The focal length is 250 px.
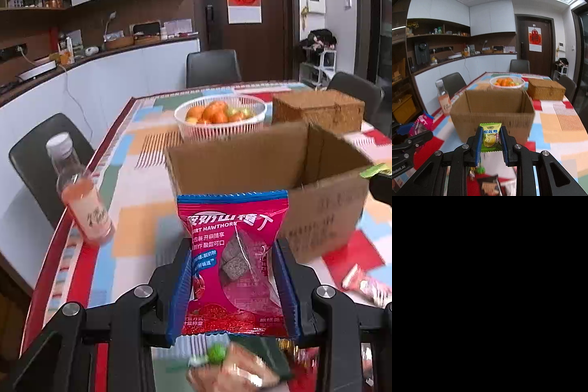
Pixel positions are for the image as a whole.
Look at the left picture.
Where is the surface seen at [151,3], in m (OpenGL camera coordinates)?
(-0.466, 1.653, -1.680)

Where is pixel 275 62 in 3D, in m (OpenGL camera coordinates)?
(0.783, 1.391, -2.223)

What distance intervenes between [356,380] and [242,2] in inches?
103.94

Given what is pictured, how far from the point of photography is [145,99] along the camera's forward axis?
114.8cm

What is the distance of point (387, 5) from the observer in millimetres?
984

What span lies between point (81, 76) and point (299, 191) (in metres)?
1.828

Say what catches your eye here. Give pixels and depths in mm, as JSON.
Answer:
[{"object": "pink hawthorn packet", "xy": [237, 259], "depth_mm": 108}, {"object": "red-and-white bar", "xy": [375, 283], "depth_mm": 258}]

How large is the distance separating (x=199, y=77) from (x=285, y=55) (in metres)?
1.209

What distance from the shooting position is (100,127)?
6.261 feet

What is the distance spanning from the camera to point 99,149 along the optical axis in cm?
74.4

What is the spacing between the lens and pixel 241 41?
2093 millimetres

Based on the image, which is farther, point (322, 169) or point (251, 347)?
point (322, 169)

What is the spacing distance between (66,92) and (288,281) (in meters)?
1.682

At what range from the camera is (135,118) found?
926mm

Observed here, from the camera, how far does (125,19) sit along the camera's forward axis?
1750mm

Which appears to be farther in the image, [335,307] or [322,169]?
[322,169]

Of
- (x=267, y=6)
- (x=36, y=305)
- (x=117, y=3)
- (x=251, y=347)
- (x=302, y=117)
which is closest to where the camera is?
(x=251, y=347)

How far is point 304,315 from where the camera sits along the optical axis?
6.4 cm
